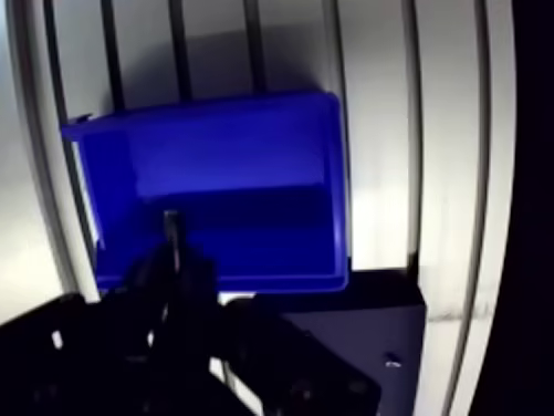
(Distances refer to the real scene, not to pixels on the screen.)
From the spot at (118, 200) to the spot at (122, 72) it is 89mm.
distance from the spot at (177, 19) to the spot at (461, 253) is roughly 258mm
The spot at (461, 253) is at a depth of 289mm.
In camera coordinates, the spot at (474, 266) has a depth of 298mm.
From where the picture was taken, the spot at (315, 65) is about 256mm away.
Relative to the camera, the spot at (229, 82) sits at a depth of 265mm.
